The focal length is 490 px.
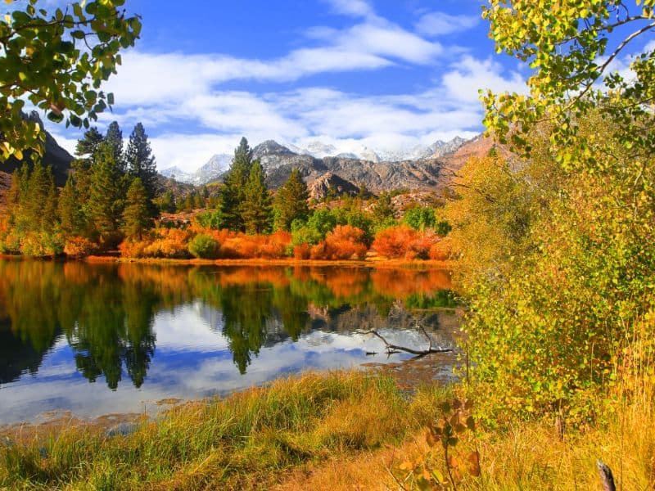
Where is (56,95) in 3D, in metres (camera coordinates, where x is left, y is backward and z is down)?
(1.80, -3.21, -1.00)

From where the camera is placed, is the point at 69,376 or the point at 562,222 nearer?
the point at 562,222

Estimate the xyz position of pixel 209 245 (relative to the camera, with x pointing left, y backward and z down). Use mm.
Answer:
(16072, -66074, 60)

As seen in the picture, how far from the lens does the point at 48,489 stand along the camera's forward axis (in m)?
7.24

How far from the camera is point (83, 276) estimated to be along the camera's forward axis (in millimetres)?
44880

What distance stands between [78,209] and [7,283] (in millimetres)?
31284

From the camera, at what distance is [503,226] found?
21.9m

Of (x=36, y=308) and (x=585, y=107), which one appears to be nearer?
(x=585, y=107)

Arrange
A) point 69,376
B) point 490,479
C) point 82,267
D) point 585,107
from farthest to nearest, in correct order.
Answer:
1. point 82,267
2. point 69,376
3. point 585,107
4. point 490,479

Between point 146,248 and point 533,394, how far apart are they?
63813mm

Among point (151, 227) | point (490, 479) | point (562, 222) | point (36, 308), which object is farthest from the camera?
point (151, 227)

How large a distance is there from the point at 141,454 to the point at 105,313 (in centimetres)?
2022

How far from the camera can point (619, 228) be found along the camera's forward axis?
6701mm

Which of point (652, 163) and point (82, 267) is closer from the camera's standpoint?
point (652, 163)

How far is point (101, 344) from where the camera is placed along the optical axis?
65.8 ft

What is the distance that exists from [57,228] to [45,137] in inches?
2737

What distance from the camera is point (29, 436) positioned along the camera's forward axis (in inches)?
399

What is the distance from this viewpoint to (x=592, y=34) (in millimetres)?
6039

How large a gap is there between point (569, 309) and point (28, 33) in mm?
6627

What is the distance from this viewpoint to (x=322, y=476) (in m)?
7.55

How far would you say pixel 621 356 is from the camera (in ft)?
20.0

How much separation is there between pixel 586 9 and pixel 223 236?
67.2 meters

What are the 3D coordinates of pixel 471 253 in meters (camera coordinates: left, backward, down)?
(-6.95, -23.89, 0.38)
